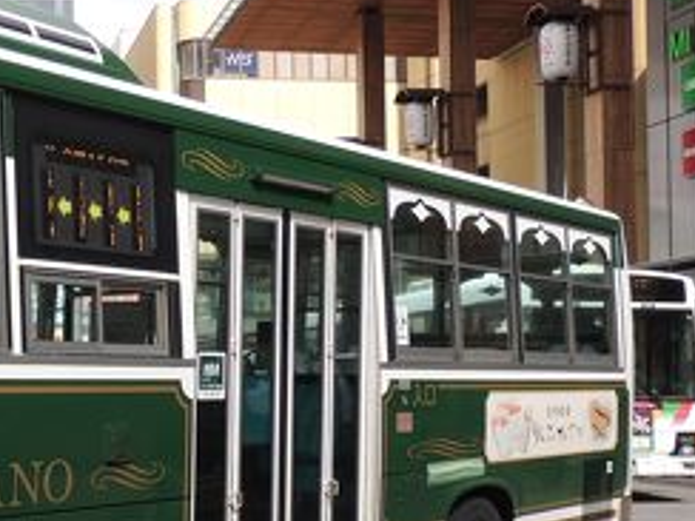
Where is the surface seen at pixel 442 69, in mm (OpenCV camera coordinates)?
(2492, -5139, 39355)

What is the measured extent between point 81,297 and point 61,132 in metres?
0.68

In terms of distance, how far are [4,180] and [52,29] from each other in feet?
4.02

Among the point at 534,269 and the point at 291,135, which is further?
the point at 534,269

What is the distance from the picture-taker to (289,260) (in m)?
7.17

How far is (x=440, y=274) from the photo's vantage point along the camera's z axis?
339 inches

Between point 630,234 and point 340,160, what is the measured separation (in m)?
30.4

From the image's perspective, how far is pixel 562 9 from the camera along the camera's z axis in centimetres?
3249

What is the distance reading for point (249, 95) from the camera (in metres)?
69.9

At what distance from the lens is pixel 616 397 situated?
1090 centimetres

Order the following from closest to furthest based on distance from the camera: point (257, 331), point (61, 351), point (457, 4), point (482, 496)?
point (61, 351) < point (257, 331) < point (482, 496) < point (457, 4)

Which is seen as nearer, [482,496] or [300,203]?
[300,203]

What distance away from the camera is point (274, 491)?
6.91m

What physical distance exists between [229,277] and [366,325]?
4.45 feet

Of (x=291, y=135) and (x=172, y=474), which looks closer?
(x=172, y=474)

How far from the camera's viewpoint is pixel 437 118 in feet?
132

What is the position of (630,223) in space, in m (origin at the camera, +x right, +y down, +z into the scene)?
(7.09, -0.88, 37.38)

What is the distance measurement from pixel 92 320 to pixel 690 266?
17984mm

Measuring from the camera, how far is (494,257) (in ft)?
30.4

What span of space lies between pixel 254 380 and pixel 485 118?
4309cm

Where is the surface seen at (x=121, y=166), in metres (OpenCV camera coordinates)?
(-0.97, -0.41, 6.00)

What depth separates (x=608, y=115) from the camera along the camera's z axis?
110 ft

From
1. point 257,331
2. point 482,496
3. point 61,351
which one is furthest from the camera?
point 482,496
